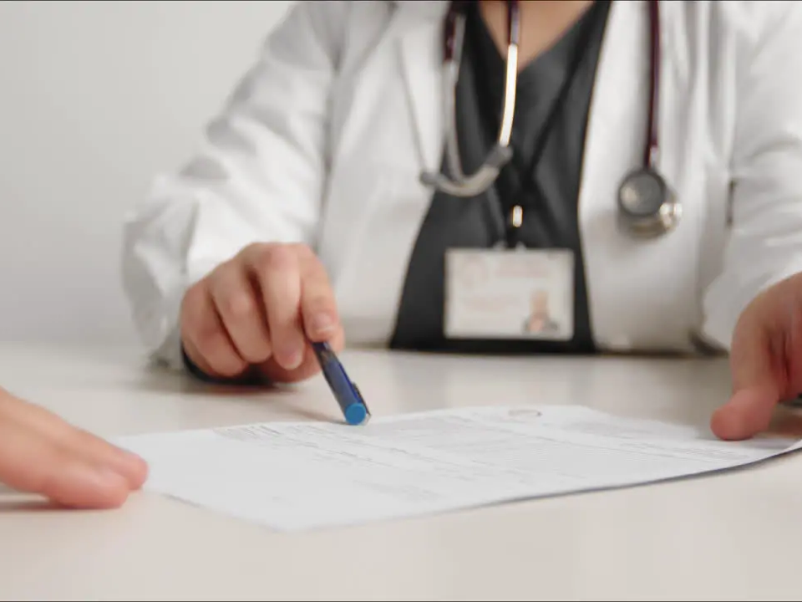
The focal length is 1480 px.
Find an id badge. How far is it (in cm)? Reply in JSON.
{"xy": [509, 293], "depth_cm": 107.6}
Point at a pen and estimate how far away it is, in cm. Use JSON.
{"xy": [341, 385], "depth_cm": 75.6}
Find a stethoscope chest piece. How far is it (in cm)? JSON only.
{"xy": [647, 204], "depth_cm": 106.7}
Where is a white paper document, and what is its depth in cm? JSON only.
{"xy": [431, 461], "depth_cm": 64.0}
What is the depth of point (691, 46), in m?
1.117
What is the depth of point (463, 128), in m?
1.142
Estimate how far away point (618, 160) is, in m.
1.107
